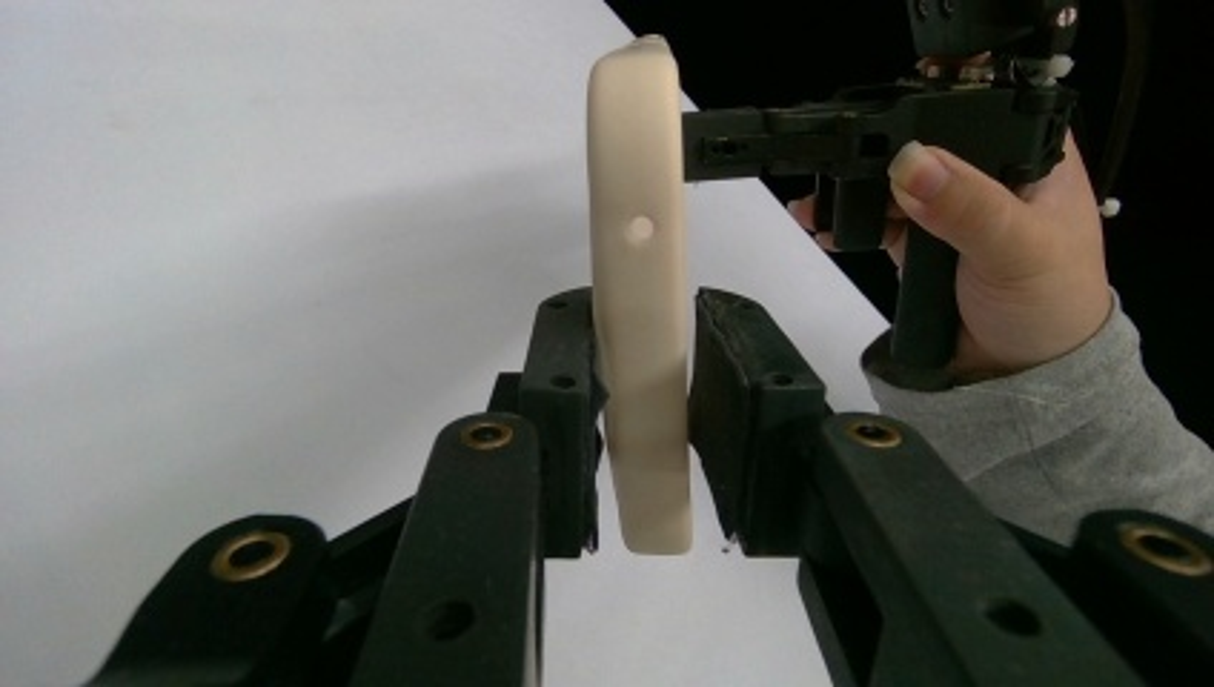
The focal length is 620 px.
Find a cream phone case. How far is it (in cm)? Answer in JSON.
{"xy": [634, 113], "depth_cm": 8.4}
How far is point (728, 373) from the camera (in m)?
0.089
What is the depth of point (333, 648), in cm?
6.0
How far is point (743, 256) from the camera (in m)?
0.432
